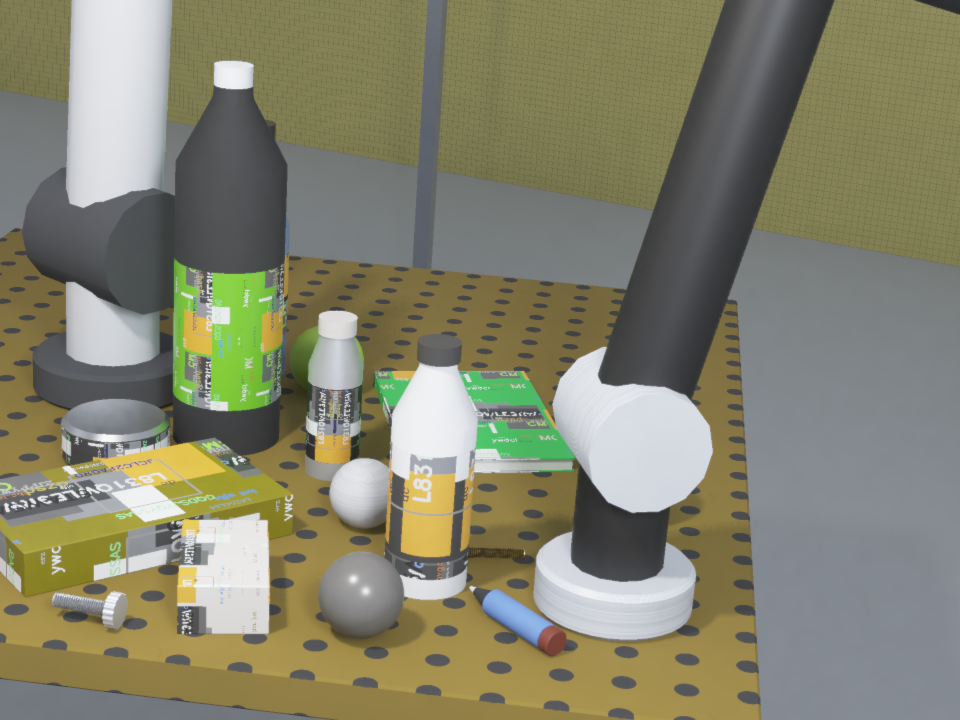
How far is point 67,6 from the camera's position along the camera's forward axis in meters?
5.499

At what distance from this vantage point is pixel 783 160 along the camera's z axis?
462.6 centimetres

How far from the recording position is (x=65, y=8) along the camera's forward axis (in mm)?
5504

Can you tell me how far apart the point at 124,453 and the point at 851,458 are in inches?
82.35

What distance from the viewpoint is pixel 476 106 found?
497.4cm

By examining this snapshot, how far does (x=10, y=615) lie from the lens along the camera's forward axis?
45.84 inches

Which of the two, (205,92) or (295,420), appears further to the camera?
(205,92)

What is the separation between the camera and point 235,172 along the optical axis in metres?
1.357

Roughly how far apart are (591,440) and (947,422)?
8.039ft

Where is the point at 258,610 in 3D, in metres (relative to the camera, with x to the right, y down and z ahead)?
(-0.145, 0.164, 1.156)

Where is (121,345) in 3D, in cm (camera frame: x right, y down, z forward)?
(-30.6, -1.2, 150.9)

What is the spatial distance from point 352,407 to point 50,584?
0.294 metres

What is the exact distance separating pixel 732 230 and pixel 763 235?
11.784ft

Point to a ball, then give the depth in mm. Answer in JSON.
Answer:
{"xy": [361, 493], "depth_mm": 1296}

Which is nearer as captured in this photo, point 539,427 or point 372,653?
point 372,653

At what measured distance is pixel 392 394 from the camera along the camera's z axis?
1.558 metres

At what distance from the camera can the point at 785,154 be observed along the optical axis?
461.9 cm
